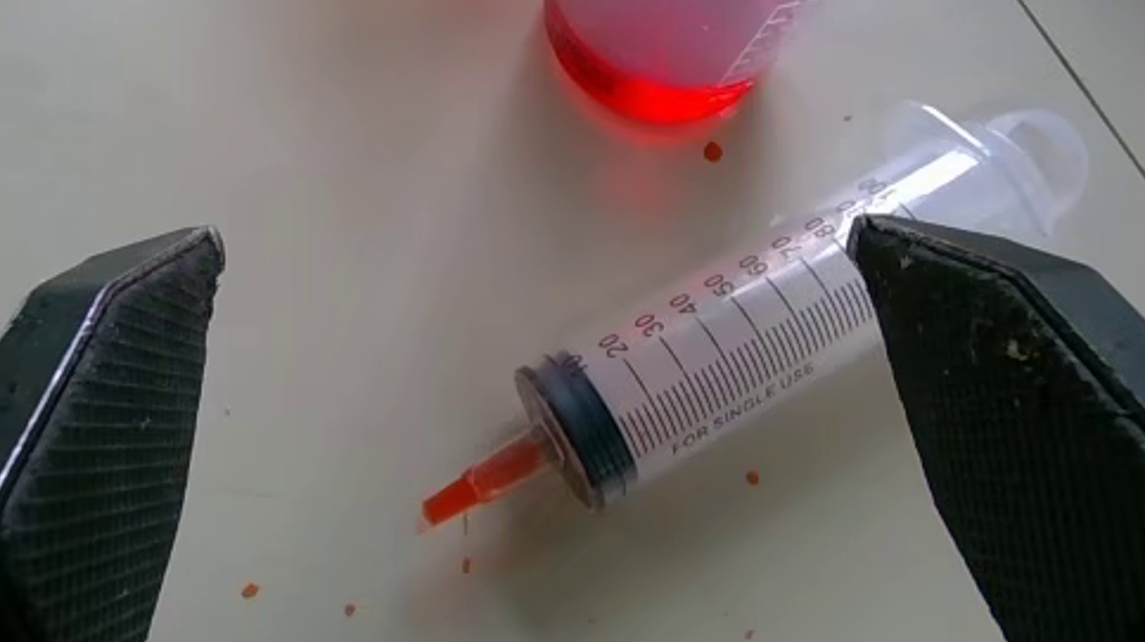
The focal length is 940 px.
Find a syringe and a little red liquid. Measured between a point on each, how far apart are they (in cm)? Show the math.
Syringe: at (714, 349), depth ~ 21.1 cm
Little red liquid: at (681, 17), depth ~ 21.9 cm
Offset across the image ~ 7.6 cm
Depth offset = 21.9 - 21.1 = 0.8 cm
Straight-line distance = sqrt(offset across the image**2 + depth offset**2) = sqrt(7.6**2 + 0.8**2) = 7.6 cm
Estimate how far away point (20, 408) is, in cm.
6.4
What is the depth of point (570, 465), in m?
0.214
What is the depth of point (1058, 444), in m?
0.068
